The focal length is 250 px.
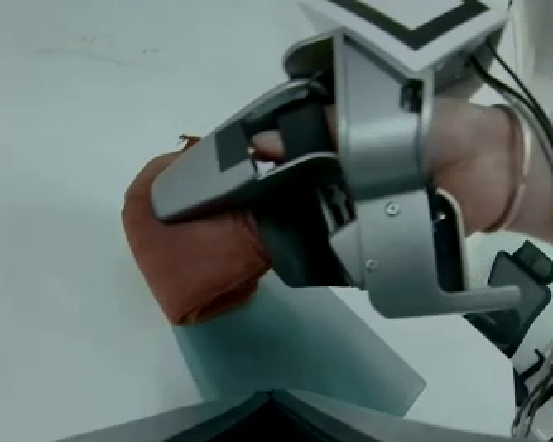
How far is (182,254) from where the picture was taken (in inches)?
5.27

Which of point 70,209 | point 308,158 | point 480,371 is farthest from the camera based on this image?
point 480,371

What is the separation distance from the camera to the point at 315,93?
0.117 m

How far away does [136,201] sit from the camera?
14.9 centimetres

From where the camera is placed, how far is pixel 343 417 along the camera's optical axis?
56 mm

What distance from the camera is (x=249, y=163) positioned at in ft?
0.386

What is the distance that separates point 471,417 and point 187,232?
1.112 ft

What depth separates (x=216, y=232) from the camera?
5.16 inches

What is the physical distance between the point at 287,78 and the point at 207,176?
1.456 ft

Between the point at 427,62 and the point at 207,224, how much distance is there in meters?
0.124

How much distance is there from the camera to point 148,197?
148mm

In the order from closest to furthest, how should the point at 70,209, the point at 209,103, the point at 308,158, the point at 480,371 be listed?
the point at 308,158 < the point at 70,209 < the point at 480,371 < the point at 209,103

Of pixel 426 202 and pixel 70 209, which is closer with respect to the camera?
pixel 426 202

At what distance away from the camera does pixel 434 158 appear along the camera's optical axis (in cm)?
10.5

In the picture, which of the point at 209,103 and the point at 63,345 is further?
the point at 209,103

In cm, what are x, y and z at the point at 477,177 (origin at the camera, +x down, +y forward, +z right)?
(-2.5, 10.4, 9.7)

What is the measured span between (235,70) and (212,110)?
0.081 meters

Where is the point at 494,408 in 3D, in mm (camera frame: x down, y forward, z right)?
(226, 202, 286)

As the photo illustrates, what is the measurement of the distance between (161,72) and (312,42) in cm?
34.8

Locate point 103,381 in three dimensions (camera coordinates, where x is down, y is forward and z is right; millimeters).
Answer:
(73, 89, -84)

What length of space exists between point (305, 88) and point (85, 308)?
16.9cm

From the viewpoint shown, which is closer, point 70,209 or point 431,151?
point 431,151

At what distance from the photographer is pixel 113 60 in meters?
0.303
